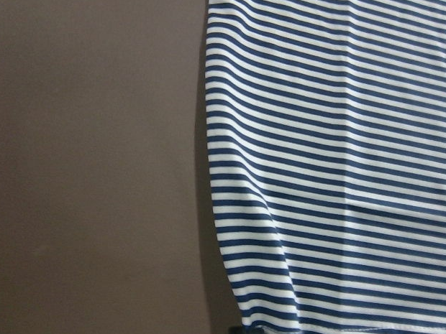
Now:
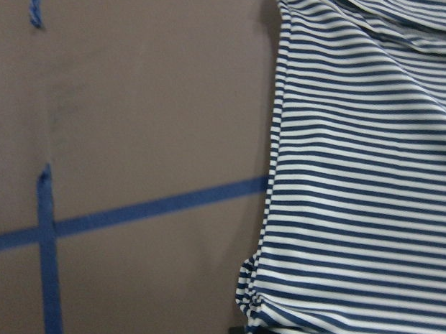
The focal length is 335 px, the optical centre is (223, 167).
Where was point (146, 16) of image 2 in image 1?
out of view
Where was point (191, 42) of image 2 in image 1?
out of view
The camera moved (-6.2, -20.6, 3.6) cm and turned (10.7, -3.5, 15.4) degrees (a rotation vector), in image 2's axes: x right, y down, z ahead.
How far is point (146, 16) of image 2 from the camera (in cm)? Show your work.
In image 1: out of view, so can't triangulate
Estimated depth ~ 24.8 cm
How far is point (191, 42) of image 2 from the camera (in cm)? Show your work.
In image 1: out of view, so can't triangulate
Estimated depth ~ 24.4 cm
